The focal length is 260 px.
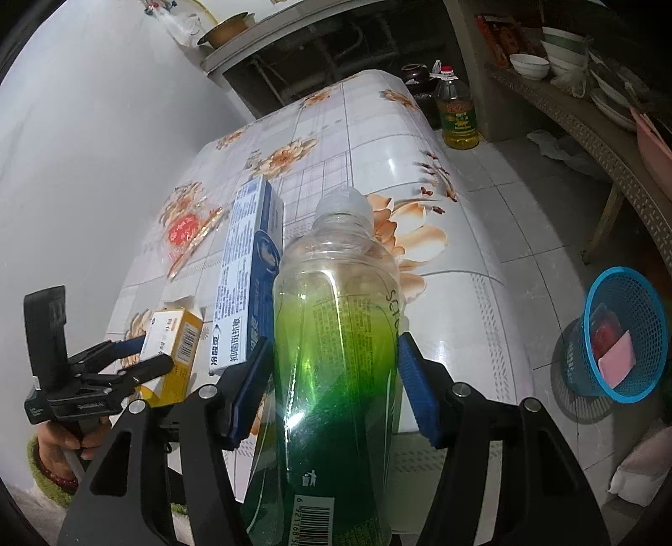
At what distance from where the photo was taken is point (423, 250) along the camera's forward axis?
17.3 centimetres

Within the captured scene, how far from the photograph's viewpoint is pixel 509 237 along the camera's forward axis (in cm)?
62.0

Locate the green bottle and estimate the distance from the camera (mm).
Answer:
(336, 366), 96 mm

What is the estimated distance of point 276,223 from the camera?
9.61 inches

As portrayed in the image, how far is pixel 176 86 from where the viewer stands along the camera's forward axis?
0.603 metres

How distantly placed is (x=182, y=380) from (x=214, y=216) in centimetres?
25.1

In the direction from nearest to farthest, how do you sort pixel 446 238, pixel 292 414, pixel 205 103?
pixel 292 414 < pixel 446 238 < pixel 205 103

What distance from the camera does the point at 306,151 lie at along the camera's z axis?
0.339m

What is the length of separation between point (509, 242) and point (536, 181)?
318 millimetres

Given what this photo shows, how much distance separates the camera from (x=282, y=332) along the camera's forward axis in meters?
0.109

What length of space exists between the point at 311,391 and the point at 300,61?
1.620 m

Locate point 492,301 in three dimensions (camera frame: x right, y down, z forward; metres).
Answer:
(0.106, 0.016, 0.149)

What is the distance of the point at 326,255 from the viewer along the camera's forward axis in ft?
0.383

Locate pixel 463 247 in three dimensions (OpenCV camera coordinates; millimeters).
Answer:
(94, -22, 169)

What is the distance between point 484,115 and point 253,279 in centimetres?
106.3

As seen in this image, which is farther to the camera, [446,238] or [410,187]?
[410,187]

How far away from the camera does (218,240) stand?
0.313 metres

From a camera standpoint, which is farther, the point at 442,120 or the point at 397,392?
the point at 442,120
